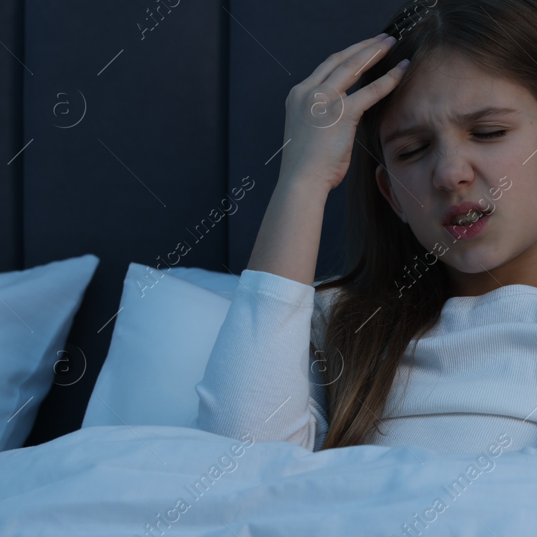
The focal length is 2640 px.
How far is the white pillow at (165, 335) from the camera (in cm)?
218.1
